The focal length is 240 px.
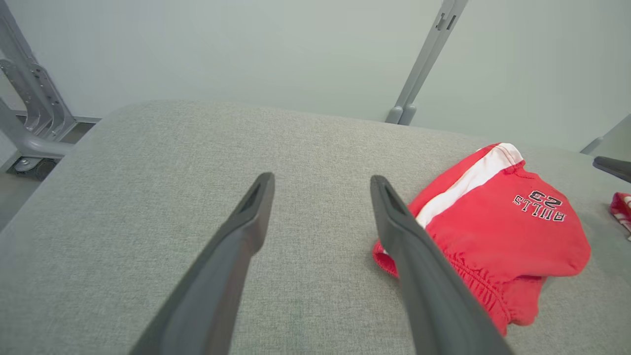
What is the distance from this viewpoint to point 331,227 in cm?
24.8

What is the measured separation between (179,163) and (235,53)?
394 millimetres

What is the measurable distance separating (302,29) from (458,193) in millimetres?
470

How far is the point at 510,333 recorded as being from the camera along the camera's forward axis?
8.24 inches

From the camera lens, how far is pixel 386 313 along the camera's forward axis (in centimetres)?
20.4

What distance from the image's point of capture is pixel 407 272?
0.223 feet

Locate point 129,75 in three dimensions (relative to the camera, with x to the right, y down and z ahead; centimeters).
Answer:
(-45.5, -23.3, 57.2)

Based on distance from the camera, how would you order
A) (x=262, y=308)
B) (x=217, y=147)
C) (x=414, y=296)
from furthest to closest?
(x=217, y=147), (x=262, y=308), (x=414, y=296)

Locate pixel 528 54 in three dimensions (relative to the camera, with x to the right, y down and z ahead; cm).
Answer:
(58.6, -31.7, 62.8)

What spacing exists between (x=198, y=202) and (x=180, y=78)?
0.485 m

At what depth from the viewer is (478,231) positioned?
246 mm

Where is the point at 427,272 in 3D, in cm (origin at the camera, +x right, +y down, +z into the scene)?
(3.0, 2.7, 6.3)

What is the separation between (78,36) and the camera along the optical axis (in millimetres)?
493

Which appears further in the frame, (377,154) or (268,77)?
(268,77)

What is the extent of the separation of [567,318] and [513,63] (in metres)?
0.682

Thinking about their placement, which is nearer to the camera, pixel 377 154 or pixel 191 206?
pixel 191 206

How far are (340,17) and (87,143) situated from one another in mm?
516

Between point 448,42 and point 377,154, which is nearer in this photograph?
point 377,154

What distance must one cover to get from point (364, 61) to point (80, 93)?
0.739 metres

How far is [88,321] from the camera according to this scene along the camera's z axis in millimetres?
166

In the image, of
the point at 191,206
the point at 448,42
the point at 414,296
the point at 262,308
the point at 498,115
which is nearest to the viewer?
the point at 414,296

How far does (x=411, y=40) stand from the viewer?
1.892 ft

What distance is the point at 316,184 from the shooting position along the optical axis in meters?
0.282
